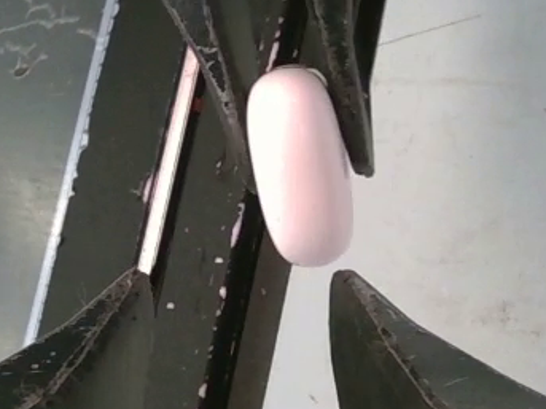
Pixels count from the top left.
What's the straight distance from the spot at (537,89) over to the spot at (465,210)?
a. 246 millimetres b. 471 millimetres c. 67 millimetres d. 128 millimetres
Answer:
c.
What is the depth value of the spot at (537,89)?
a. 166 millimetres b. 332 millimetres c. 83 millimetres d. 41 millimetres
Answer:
b.
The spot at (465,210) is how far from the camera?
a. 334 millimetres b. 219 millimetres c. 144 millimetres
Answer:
a.
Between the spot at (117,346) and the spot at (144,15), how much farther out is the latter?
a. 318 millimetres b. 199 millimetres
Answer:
a.
